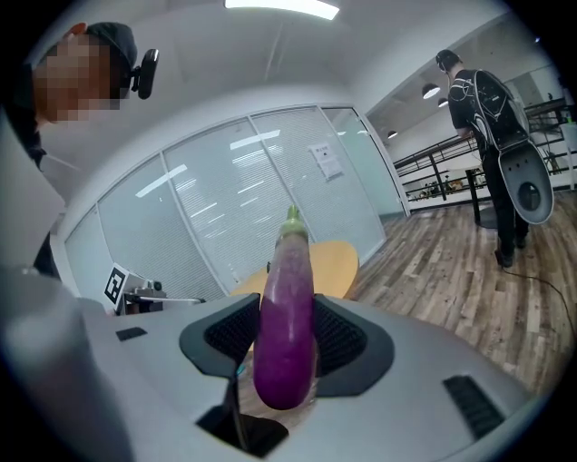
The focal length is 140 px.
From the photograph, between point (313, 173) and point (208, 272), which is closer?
point (208, 272)

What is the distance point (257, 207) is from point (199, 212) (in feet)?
1.954

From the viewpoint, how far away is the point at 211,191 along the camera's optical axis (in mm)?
1257

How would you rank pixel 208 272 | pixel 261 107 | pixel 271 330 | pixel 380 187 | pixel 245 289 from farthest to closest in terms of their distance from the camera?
pixel 380 187, pixel 261 107, pixel 208 272, pixel 245 289, pixel 271 330

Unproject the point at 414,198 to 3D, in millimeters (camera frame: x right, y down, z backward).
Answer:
(2717, -689, -2290)

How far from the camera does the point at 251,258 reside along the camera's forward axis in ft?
4.460

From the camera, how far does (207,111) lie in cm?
123.6

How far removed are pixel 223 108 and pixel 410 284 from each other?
2.924m

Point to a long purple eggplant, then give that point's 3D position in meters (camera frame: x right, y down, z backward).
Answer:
(285,335), at (-0.002, 0.071, -0.080)

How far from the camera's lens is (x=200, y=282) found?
118.8cm

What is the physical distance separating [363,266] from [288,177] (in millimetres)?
1531

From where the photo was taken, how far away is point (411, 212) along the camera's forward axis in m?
2.165

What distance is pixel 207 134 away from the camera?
1.234 meters

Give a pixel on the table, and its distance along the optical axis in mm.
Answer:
(337,260), 725 mm

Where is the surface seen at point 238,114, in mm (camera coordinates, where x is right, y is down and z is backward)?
(-641, -1471, -1353)

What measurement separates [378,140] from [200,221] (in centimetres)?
316.7

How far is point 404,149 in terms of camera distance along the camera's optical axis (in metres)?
2.732

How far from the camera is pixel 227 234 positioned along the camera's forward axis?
51.07 inches

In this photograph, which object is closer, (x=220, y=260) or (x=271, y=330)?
(x=271, y=330)
